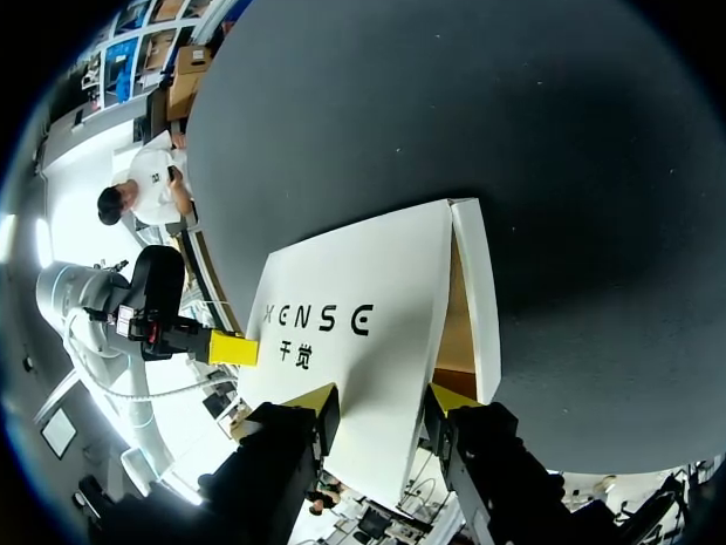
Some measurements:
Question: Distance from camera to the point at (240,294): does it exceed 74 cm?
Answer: No.

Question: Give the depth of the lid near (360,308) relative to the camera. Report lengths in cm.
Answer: 14 cm.

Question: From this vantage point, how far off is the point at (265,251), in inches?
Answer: 13 in.

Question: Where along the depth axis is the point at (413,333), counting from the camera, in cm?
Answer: 11 cm.

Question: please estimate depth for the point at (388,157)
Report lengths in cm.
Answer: 16 cm.

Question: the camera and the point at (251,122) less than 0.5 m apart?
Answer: Yes.

